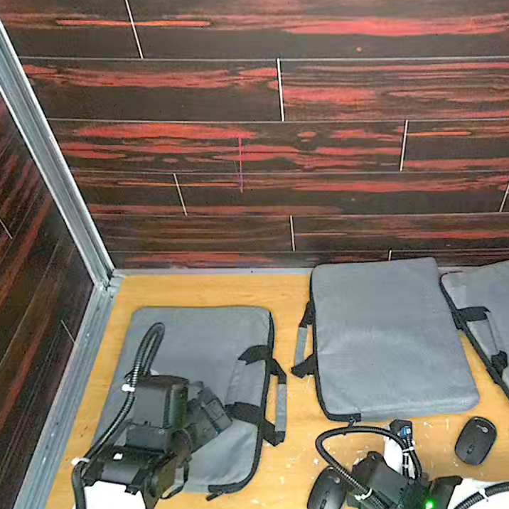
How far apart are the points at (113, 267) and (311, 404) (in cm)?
62.0
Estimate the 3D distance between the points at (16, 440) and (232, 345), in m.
0.413
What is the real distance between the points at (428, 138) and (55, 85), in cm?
66.7
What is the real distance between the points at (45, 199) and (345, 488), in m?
0.810
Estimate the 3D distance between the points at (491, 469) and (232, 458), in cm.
45.4
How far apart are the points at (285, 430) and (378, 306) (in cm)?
33.1
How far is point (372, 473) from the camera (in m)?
0.680
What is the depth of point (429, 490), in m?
0.674
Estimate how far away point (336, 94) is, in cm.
90.6
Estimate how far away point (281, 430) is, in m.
0.953
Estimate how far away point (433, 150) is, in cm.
98.6
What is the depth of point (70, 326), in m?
1.123
